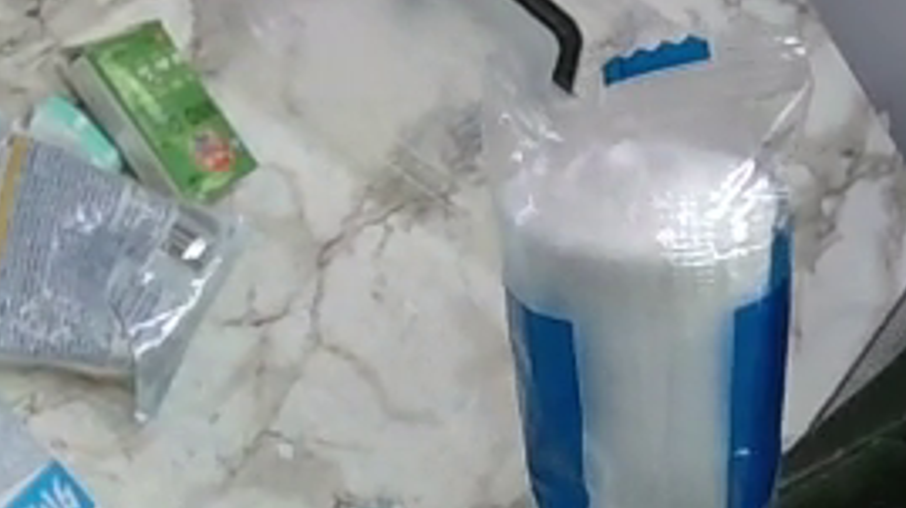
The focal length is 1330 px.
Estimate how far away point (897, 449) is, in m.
0.218
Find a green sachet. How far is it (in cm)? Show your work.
Location: (159, 109)
Edges: (102, 37), (219, 198)
Apparent size = sqrt((219 - 102)**2 + (198 - 37)**2) = 199 px
Real size ~ 6.0 cm
Depth = focal length * real size / apparent size = 1330 * 6.0 / 199 = 40.1 cm
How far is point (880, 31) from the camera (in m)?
0.807
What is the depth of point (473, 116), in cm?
54.5
